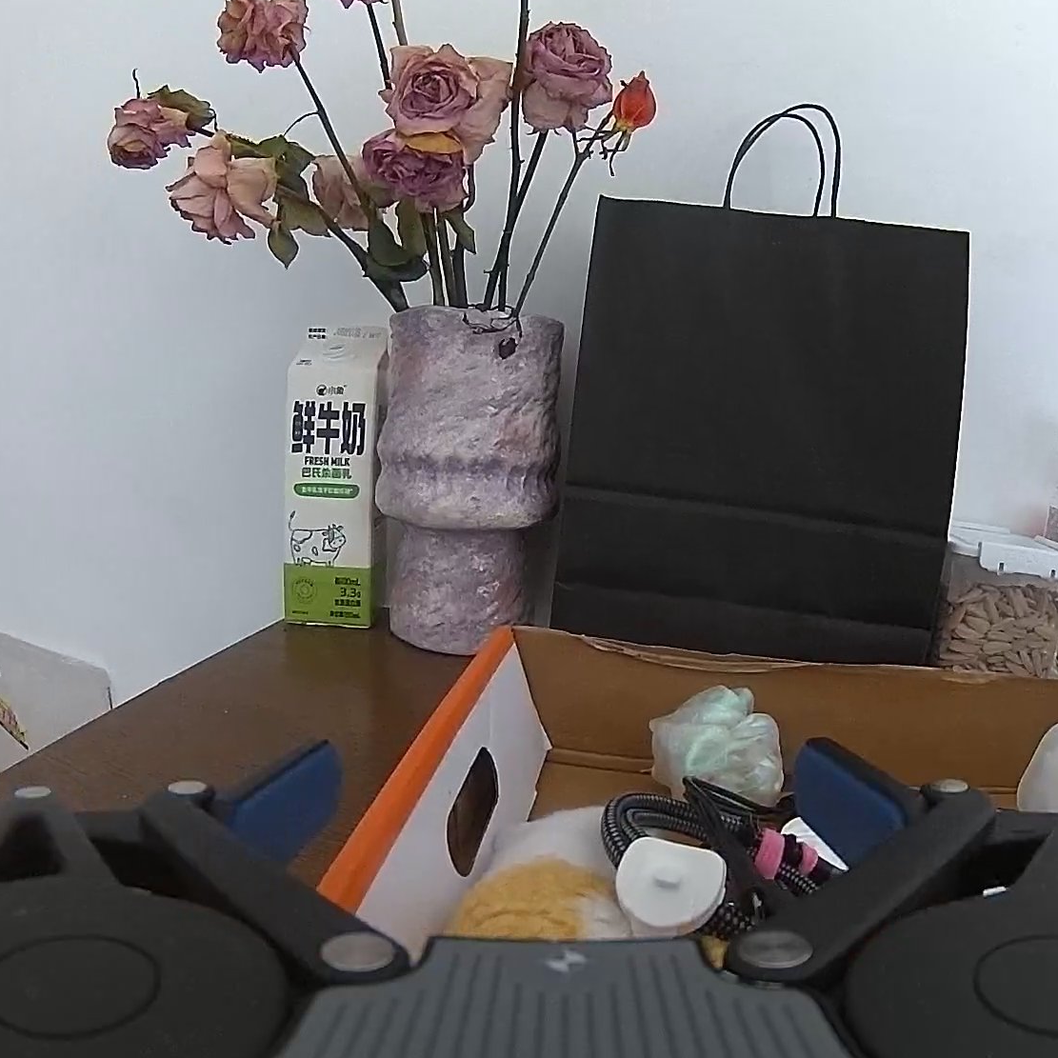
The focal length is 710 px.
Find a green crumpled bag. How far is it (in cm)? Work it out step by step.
Position in the image: (717, 740)
Edge pixels: (651, 736), (780, 748)
Size in the image = √((780 − 651)² + (748 − 736)²) = 130 px
True size ≈ 5.8 cm
Depth = focal length × true size ÷ size in the image = 710 × 5.8 ÷ 130 = 31.7 cm
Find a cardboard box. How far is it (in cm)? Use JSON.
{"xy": [812, 694], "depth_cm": 33.3}
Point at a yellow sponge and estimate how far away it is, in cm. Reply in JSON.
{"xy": [536, 898], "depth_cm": 17.0}
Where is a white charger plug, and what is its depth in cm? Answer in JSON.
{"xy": [666, 884], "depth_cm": 16.6}
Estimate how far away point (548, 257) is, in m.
0.538
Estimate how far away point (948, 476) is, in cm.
40.5
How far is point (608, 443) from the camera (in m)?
0.459
